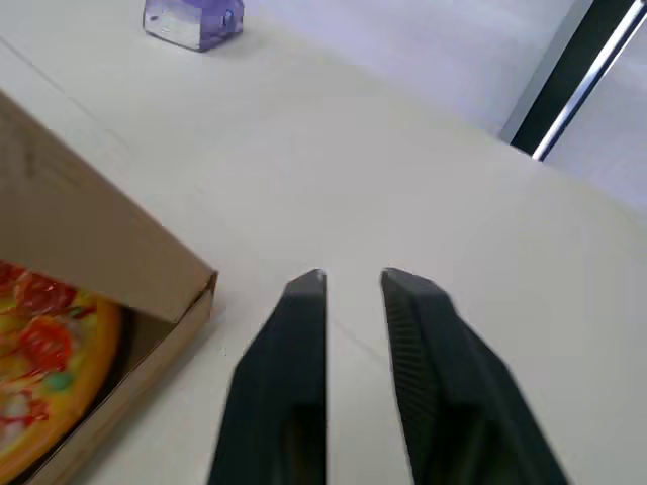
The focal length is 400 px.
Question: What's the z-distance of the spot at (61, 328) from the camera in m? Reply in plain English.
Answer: The distance from the camera to the spot at (61, 328) is 0.214m.

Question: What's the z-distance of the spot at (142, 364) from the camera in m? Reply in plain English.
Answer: The distance from the camera to the spot at (142, 364) is 0.211m.

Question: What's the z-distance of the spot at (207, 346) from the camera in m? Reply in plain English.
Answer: The distance from the camera to the spot at (207, 346) is 0.256m.

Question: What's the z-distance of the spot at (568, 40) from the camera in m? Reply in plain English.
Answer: The distance from the camera to the spot at (568, 40) is 0.638m.

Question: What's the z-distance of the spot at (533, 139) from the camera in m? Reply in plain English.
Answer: The distance from the camera to the spot at (533, 139) is 0.741m.

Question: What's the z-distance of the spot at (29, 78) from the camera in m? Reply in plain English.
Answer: The distance from the camera to the spot at (29, 78) is 0.456m.

